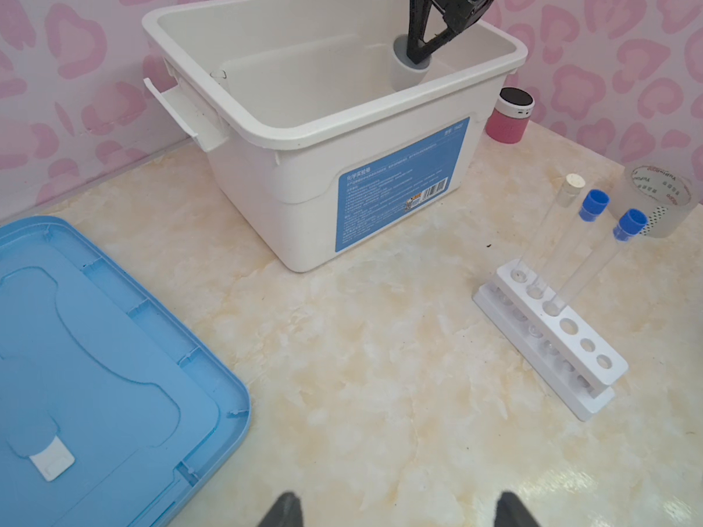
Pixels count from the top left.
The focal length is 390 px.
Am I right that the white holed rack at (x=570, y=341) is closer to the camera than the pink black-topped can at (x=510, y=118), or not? yep
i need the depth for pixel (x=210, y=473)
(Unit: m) Somewhere near 0.30 metres.
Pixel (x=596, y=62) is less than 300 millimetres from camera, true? nope
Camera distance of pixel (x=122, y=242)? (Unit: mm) It's roughly 452 millimetres from the lens.
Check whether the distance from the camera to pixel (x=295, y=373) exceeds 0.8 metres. nope
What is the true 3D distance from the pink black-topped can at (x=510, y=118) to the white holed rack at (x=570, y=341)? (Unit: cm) About 38 centimetres, straight-line.
